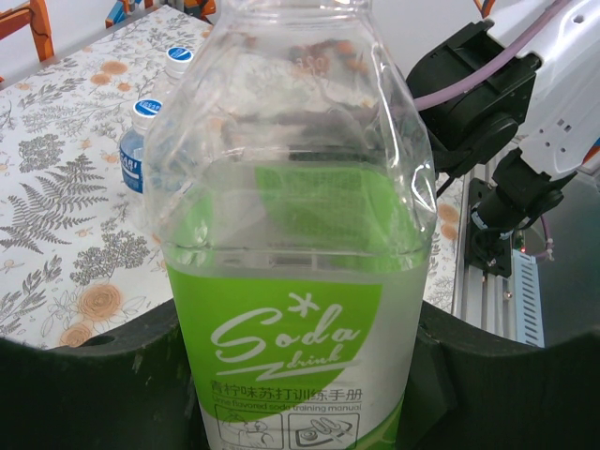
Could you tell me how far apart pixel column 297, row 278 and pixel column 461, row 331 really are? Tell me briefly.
Around 4.3 cm.

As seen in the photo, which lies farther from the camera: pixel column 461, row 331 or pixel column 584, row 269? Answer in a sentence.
It's pixel column 584, row 269.

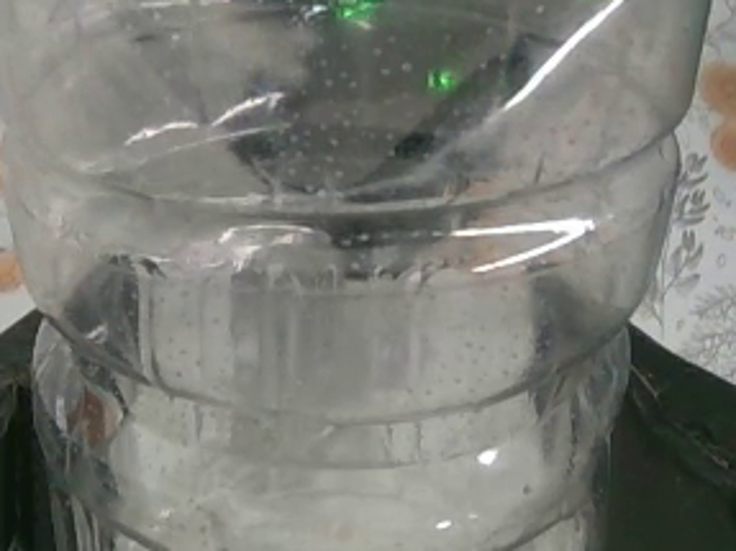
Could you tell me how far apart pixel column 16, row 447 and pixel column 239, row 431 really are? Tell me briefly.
Around 3.7 cm.

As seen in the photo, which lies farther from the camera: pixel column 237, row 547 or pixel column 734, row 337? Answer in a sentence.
It's pixel column 734, row 337.

